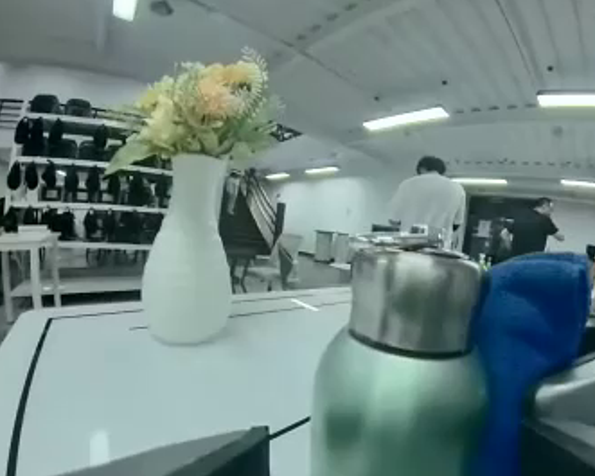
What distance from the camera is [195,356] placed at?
271mm

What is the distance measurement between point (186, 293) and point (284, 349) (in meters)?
0.124

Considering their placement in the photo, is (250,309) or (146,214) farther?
(146,214)

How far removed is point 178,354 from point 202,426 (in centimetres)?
11.9

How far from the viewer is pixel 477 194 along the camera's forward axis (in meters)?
4.198

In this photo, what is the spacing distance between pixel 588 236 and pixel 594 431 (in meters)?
5.381

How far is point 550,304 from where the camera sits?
0.218ft

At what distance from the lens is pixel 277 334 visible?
350mm

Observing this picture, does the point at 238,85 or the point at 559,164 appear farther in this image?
the point at 559,164

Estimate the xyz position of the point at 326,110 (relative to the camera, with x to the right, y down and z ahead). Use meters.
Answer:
(0.324, -1.804, 3.818)

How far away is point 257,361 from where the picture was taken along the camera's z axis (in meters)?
0.271

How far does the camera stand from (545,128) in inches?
93.12

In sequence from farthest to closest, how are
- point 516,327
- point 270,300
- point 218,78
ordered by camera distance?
point 270,300
point 218,78
point 516,327

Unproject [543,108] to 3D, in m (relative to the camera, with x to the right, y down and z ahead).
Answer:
(2.484, -1.600, 2.096)

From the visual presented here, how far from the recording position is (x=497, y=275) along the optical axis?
87 mm

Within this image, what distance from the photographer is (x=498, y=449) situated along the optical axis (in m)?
0.067

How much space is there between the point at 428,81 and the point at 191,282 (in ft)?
10.505

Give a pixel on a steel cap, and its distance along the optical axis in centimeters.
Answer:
(416, 300), 7.6 centimeters
